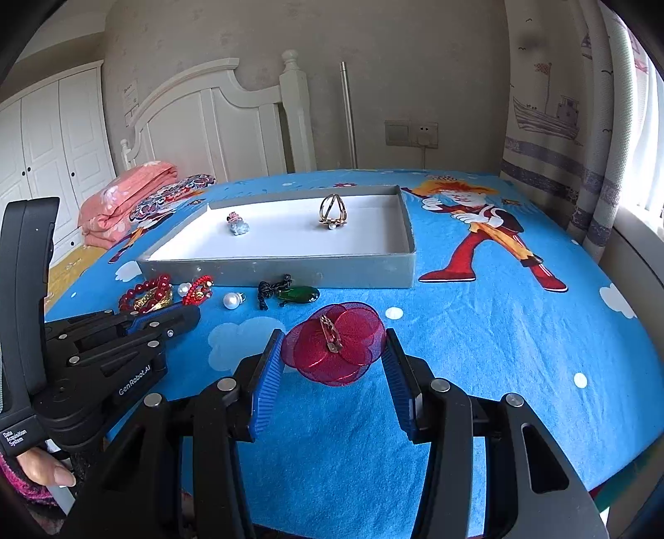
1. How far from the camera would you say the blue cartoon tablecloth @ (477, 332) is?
The blue cartoon tablecloth @ (477, 332) lies at roughly 150 mm from the camera.
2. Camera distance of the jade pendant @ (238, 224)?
The jade pendant @ (238, 224) has a depth from the camera of 310 mm.
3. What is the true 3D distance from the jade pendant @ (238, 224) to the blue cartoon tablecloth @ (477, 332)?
Going straight from the jade pendant @ (238, 224) to the blue cartoon tablecloth @ (477, 332) covers 291 mm.
